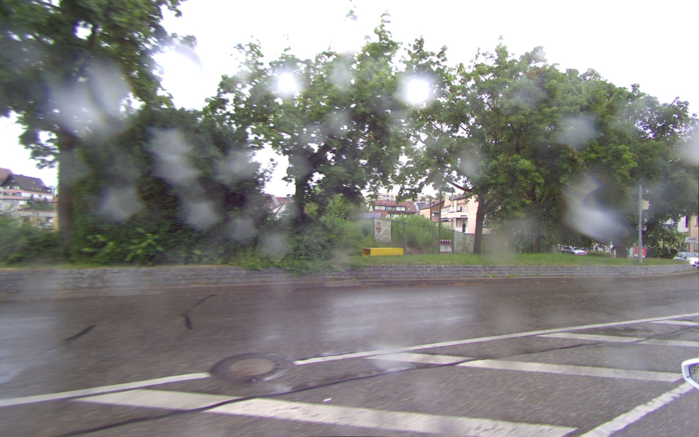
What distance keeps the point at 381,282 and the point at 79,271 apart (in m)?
6.18

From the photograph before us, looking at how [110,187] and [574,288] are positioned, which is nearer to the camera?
[110,187]

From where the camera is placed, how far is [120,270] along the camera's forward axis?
7043 mm

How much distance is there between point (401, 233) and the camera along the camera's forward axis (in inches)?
990

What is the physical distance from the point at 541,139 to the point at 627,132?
12898 millimetres

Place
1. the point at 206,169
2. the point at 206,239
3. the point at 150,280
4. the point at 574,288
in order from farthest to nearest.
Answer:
the point at 574,288, the point at 206,239, the point at 206,169, the point at 150,280

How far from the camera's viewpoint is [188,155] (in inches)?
299

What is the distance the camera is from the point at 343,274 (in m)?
8.59

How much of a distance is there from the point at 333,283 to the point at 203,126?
14.5 ft

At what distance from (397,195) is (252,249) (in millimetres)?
7686

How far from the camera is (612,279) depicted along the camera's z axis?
1130 cm

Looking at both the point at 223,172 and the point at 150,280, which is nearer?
the point at 150,280

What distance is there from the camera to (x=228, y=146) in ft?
29.6

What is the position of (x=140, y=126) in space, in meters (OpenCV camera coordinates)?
(-4.49, -1.92, 7.59)

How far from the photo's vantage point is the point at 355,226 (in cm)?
2037

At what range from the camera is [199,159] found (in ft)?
24.9

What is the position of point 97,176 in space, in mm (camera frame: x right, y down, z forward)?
(-5241, -882, 7384)

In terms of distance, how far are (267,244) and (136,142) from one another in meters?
3.56

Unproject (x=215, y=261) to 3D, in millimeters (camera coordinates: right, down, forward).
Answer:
(-3076, 873, 8085)

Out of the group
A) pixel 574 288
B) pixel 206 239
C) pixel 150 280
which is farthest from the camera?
pixel 574 288

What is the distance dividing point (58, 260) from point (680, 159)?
34.6 meters

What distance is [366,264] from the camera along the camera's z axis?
29.8ft
